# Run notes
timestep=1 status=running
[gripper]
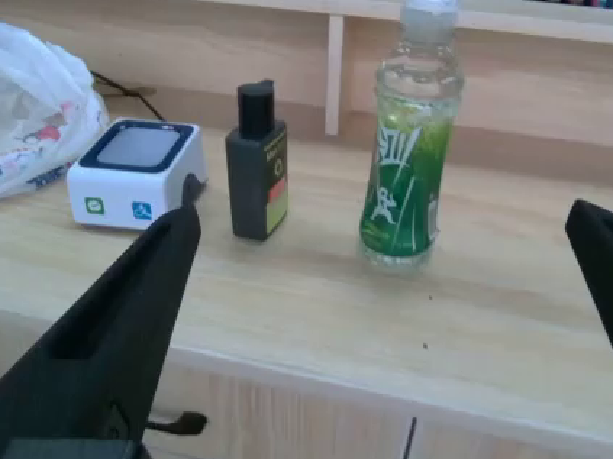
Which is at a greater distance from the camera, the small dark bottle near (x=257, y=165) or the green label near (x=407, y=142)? the small dark bottle
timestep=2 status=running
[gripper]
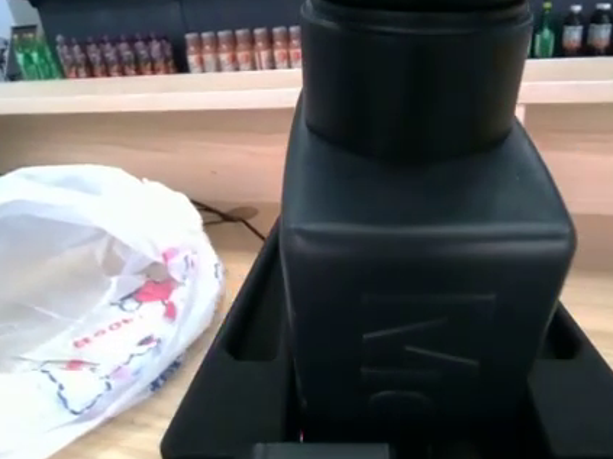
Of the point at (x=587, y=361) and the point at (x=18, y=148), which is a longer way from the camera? the point at (x=18, y=148)
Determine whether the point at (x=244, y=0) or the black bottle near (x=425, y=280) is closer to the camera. the black bottle near (x=425, y=280)
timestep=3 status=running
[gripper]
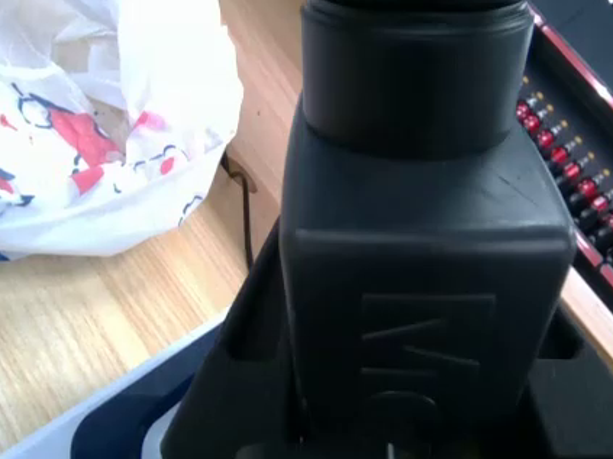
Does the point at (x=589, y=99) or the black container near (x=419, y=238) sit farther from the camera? the point at (x=589, y=99)
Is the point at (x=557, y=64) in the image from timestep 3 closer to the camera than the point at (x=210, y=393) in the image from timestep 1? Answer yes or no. no
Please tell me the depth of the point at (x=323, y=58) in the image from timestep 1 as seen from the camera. approx. 71.8 cm
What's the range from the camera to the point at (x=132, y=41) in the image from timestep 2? approx. 199.6 cm
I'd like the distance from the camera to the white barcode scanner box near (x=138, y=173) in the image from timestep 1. approx. 45.1 cm
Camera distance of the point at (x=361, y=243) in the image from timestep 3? approx. 5.6 cm
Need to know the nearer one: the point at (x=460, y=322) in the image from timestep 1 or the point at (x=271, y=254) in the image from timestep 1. the point at (x=460, y=322) in the image from timestep 1
